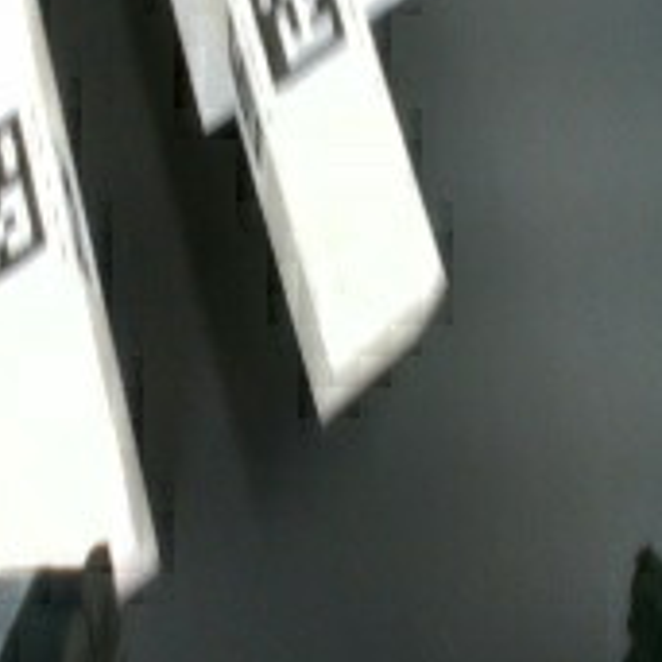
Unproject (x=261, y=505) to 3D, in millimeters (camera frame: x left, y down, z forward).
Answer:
(18, 26, 161)

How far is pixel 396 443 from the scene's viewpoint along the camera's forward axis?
0.167m

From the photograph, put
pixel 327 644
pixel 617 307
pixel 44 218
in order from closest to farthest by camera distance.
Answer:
pixel 44 218 < pixel 327 644 < pixel 617 307

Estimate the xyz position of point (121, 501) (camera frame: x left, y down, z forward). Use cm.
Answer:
(4.5, 2.1, 13.3)

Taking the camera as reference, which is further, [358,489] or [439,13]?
[439,13]

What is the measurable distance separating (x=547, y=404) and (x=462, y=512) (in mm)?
31

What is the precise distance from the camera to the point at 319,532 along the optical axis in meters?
0.162

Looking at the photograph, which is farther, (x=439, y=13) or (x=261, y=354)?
(x=439, y=13)

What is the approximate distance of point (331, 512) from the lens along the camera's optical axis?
16.3 centimetres

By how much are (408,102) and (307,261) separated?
0.058 m

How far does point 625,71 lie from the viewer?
191 mm

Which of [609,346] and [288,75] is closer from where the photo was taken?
[288,75]

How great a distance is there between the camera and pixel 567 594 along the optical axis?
0.166m

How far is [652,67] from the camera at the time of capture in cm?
19.2

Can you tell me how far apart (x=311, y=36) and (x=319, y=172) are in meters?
0.020

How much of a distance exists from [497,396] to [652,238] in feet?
0.190

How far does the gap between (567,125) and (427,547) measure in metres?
0.085

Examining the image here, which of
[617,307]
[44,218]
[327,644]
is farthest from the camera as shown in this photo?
[617,307]

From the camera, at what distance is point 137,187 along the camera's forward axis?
17.0 centimetres

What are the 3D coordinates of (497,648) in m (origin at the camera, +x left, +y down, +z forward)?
(-0.044, 0.047, 0.162)

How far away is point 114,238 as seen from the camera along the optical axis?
16.7 cm

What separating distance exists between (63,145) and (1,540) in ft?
0.199

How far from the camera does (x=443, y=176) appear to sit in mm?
180
